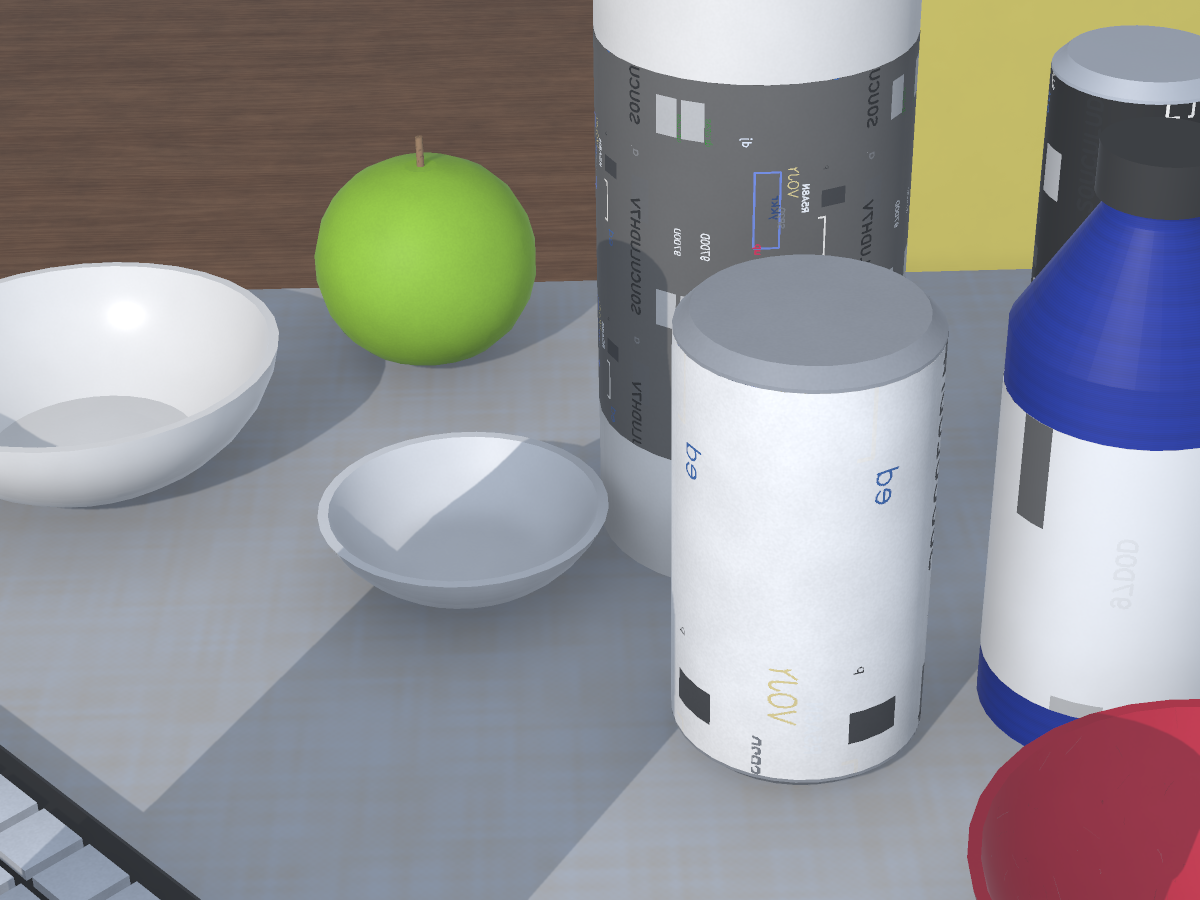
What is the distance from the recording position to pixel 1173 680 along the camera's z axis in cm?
57.1

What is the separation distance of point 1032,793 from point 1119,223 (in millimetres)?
134

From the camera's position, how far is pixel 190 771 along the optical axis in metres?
0.588

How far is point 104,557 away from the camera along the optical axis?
2.214 ft

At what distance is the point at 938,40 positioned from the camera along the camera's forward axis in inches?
92.92

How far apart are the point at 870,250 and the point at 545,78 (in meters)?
2.477

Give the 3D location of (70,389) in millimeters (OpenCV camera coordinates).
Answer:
(-175, -20, 750)

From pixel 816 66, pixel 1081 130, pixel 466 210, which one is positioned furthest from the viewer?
pixel 466 210

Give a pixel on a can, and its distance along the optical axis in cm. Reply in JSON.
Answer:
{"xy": [803, 513], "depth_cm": 53.3}

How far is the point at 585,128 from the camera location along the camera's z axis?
2.896 m

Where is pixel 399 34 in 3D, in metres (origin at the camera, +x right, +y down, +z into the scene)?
(-0.282, -0.585, 3.195)

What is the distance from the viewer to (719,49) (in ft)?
1.878

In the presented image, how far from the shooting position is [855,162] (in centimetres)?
59.4

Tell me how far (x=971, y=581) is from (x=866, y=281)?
5.42 inches

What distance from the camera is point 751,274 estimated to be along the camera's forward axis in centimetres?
55.7

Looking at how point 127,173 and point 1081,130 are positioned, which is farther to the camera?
point 127,173

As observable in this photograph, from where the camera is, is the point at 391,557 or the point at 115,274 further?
the point at 115,274
